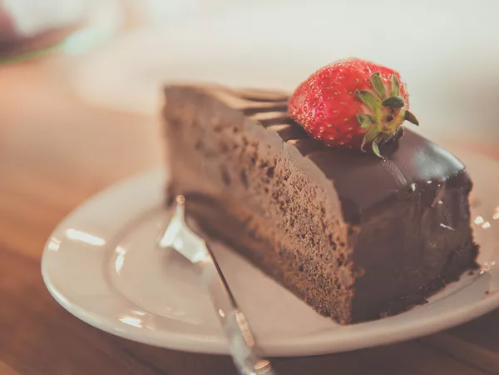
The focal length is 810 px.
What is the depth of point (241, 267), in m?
0.324
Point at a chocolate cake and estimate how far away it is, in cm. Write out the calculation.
Position in the image: (320, 203)
Edge pixels: (165, 131), (475, 266)
Size in pixels = √((475 - 165)² + (266 - 131)²) = 338 px
Actual size ≈ 11.9 cm
Depth = focal length · actual size / size in pixels = 810 · 11.9 / 338 = 28.5 cm
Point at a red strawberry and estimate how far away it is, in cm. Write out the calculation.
Position in the image: (352, 105)
Edge pixels: (290, 103), (408, 107)
Size in pixels = √((408 - 290)² + (107 - 103)²) = 118 px
Actual size ≈ 3.9 cm
Depth = focal length · actual size / size in pixels = 810 · 3.9 / 118 = 26.8 cm
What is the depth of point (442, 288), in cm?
28.2
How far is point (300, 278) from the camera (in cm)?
30.4
